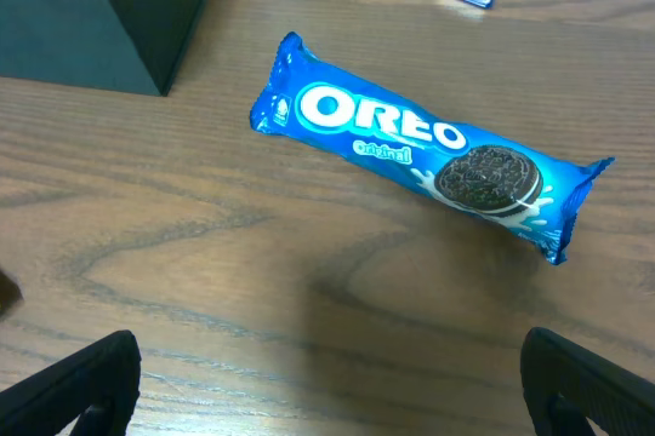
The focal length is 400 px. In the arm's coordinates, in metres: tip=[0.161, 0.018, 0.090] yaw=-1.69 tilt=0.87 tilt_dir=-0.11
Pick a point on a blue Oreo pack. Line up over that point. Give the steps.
Blue Oreo pack: pixel (320, 107)
Going straight down, the gripper lands at: (325, 380)
Gap right in the image ≈ -0.004 m
Gap up in the image ≈ 0.131 m
Image right, in the arm's axes = (cos(yaw), sin(yaw)) = (cos(-1.69), sin(-1.69)) = (-0.119, -0.993)
Image up, in the arm's axes = (-sin(yaw), cos(yaw)) = (0.993, -0.119)
Move = gap right · image right + gap up · image up = -0.004 · (-0.119, -0.993) + 0.131 · (0.993, -0.119) = (0.131, -0.012) m
New position = tip + move = (0.161, 0.018) + (0.131, -0.012) = (0.292, 0.006) m
Distance to move = √(0.131² + (-0.012)²) = 0.132 m
Lined up already (within 0.02 m)? 0.132 ≥ 0.02, so no
